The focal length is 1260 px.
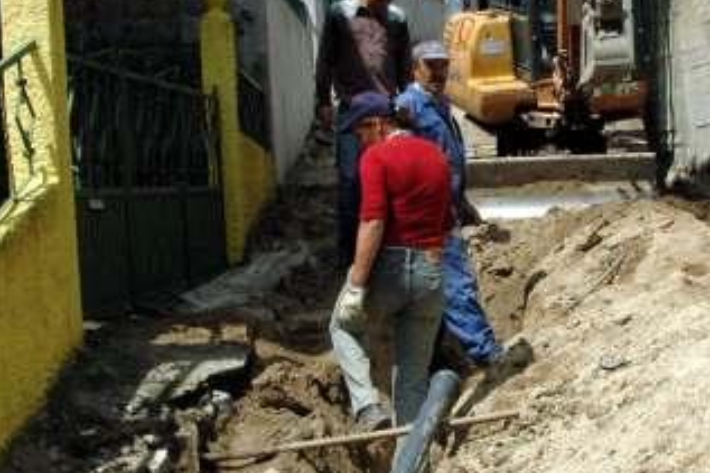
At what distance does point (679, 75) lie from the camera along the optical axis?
10.2 meters

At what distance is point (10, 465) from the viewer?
5.23 metres

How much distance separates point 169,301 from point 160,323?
0.76 metres

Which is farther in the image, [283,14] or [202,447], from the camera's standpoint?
[283,14]

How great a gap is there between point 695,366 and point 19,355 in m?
2.83

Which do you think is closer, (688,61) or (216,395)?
(216,395)

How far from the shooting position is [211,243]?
9.24 metres

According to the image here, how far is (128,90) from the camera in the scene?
25.2ft

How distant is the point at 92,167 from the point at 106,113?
407 millimetres

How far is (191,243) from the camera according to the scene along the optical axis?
28.5 ft

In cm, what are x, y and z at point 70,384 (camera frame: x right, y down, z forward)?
(-128, 67, 587)

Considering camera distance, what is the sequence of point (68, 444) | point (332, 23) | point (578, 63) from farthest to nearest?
point (578, 63)
point (332, 23)
point (68, 444)

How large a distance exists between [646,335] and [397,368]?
1246 mm

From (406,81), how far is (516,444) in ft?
11.9

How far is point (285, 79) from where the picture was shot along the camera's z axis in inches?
547

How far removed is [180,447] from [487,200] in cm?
582

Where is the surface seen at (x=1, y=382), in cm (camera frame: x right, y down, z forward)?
(-143, 59, 530)

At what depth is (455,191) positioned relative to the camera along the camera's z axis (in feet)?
24.4

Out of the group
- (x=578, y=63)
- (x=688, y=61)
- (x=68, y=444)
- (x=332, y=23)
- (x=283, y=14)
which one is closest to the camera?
(x=68, y=444)

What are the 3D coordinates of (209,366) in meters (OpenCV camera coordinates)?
(-0.72, 0.65, 6.37)

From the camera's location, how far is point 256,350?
679 cm

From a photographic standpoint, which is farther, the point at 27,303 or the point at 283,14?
the point at 283,14

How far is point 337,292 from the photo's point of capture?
29.8 ft
